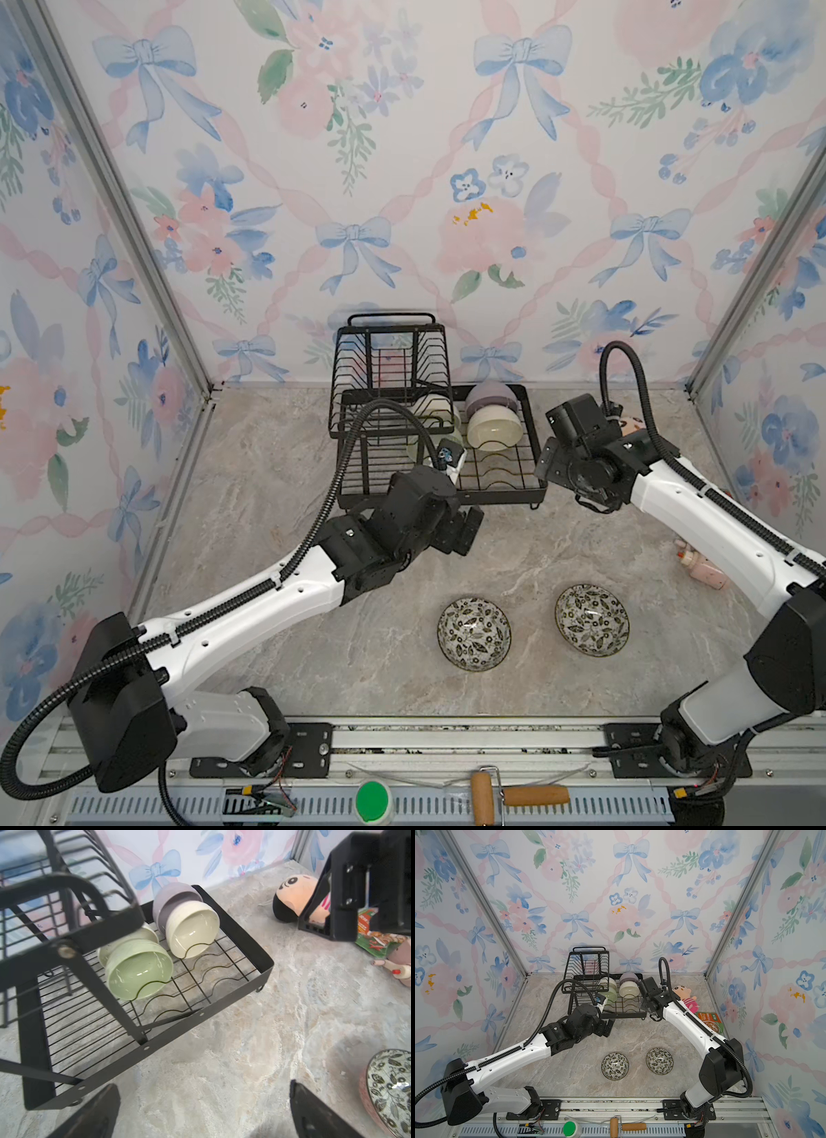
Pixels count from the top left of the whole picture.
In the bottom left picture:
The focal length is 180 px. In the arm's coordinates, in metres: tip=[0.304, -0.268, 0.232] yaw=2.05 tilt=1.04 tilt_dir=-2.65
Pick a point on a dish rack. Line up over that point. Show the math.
Dish rack: at (175, 1029)
Spot straight below the gripper: (209, 1105)
Offset right in the picture ~ -0.050 m
Offset up in the picture ~ 0.089 m
Picture right, in the arm's axes = (cos(yaw), sin(yaw)) = (cos(2.05), sin(2.05)) = (-0.461, 0.887)
Picture up, in the arm's axes = (-sin(yaw), cos(yaw)) = (-0.887, -0.461)
Move = offset right * picture right + offset up * picture up = -0.050 * (-0.461, 0.887) + 0.089 * (-0.887, -0.461) = (-0.056, -0.085) m
Target = tip + move = (0.304, -0.268) + (-0.056, -0.085) = (0.248, -0.353) m
Length of the move = sqrt((-0.056)**2 + (-0.085)**2) = 0.102 m
Lined up before the move (within 0.02 m)? 0.102 >= 0.02, so no
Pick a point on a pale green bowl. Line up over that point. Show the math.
Pale green bowl: at (137, 973)
Spot straight below the gripper: (209, 1105)
Offset right in the picture ~ -0.136 m
Offset up in the picture ~ 0.202 m
Picture right, in the arm's axes = (cos(yaw), sin(yaw)) = (cos(2.05), sin(2.05)) = (-0.461, 0.887)
Picture up, in the arm's axes = (-sin(yaw), cos(yaw)) = (-0.887, -0.461)
Move = offset right * picture right + offset up * picture up = -0.136 * (-0.461, 0.887) + 0.202 * (-0.887, -0.461) = (-0.116, -0.214) m
Target = tip + move = (0.304, -0.268) + (-0.116, -0.214) = (0.188, -0.482) m
Length of the move = sqrt((-0.116)**2 + (-0.214)**2) = 0.243 m
Lined up before the move (within 0.02 m)? 0.243 >= 0.02, so no
